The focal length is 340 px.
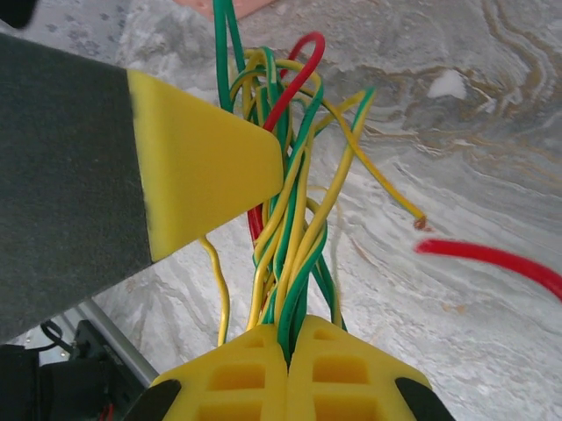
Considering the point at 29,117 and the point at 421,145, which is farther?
the point at 421,145

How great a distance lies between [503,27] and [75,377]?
46.0cm

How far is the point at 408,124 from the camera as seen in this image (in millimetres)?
213

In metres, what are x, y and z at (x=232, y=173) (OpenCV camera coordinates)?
(-0.011, -0.008, 0.073)

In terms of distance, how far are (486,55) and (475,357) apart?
6.41 inches

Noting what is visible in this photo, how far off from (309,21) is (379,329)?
24.3 centimetres

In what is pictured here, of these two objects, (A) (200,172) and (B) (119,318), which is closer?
(A) (200,172)

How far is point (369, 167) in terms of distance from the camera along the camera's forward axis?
0.220m

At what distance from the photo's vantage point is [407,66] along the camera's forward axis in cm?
22.0

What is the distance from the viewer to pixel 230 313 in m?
0.283

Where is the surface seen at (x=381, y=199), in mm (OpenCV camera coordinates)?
(63, -7, 216)

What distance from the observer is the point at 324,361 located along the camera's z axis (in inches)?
2.83

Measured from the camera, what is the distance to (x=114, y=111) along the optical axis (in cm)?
5.4

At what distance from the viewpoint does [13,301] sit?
0.158 ft

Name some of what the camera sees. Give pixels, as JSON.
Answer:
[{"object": "loose red strand", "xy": [491, 258]}]

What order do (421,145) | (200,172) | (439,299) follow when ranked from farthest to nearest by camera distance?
(421,145), (439,299), (200,172)

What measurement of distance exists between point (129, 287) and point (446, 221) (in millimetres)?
348

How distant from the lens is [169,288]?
0.344 meters
